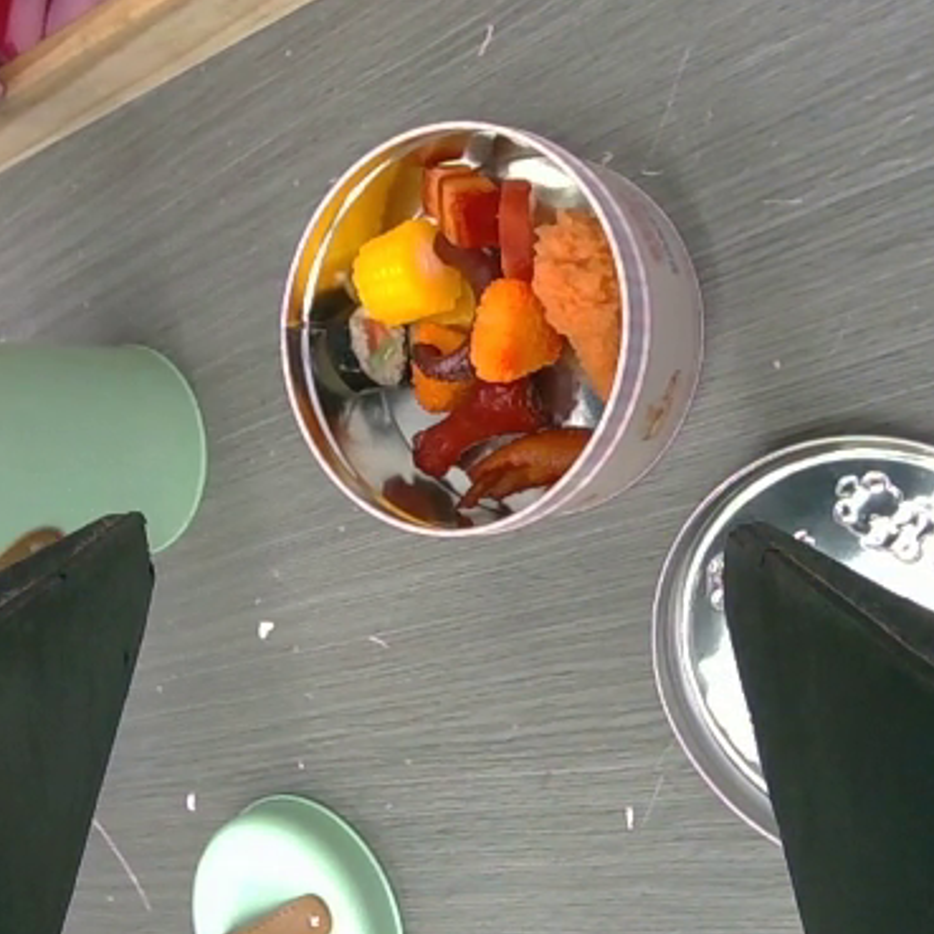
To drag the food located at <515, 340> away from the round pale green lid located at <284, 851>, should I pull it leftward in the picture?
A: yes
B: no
B
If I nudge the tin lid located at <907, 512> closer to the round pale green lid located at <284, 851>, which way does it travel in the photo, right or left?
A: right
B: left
B
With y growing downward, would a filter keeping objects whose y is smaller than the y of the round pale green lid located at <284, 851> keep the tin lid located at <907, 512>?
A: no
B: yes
B
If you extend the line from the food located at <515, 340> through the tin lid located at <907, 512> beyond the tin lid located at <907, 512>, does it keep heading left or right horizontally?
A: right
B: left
A
